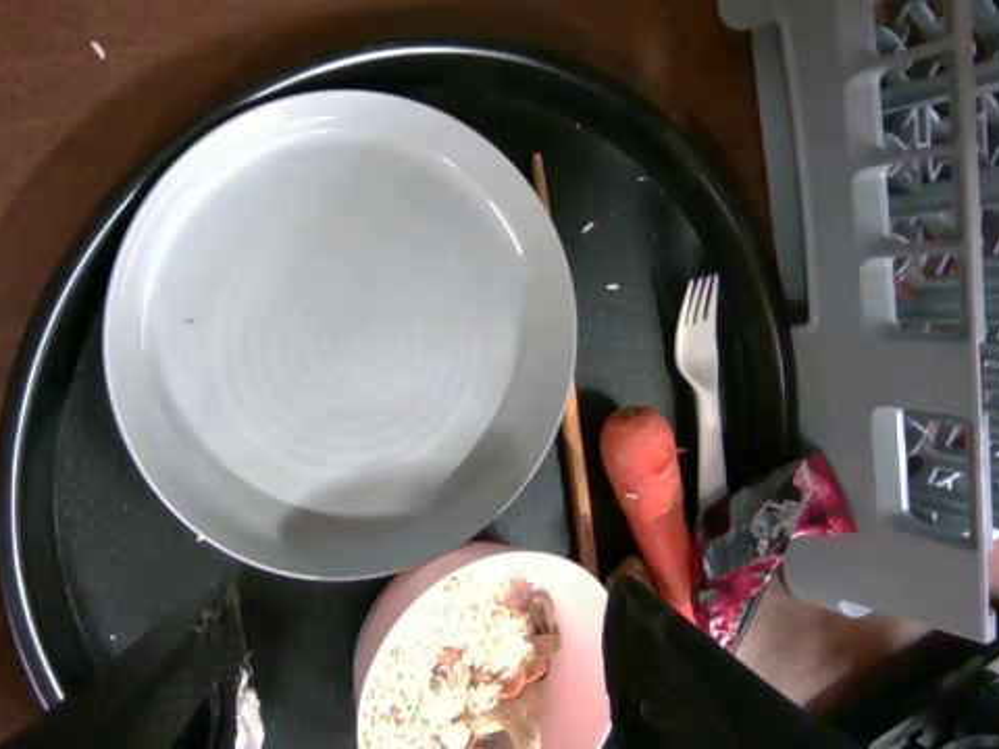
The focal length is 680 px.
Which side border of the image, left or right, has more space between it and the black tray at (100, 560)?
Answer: right
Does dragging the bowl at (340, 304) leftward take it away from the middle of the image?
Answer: yes
